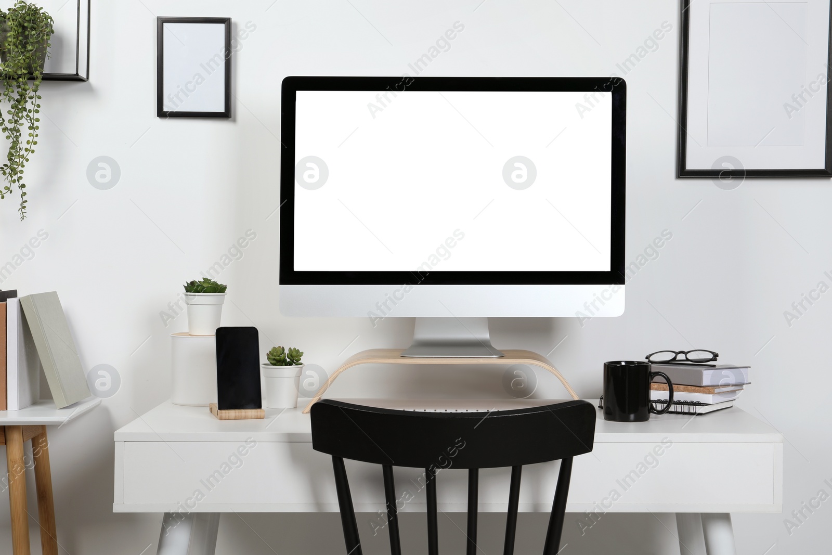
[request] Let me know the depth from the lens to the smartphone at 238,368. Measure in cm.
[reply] 143.4 cm
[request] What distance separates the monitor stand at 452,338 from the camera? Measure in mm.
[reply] 1500 mm
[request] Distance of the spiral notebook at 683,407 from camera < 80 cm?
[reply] No
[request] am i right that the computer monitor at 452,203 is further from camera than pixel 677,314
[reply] No
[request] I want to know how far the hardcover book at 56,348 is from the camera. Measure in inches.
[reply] 61.1 in
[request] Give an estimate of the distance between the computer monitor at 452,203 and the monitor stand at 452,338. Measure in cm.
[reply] 25.6 cm
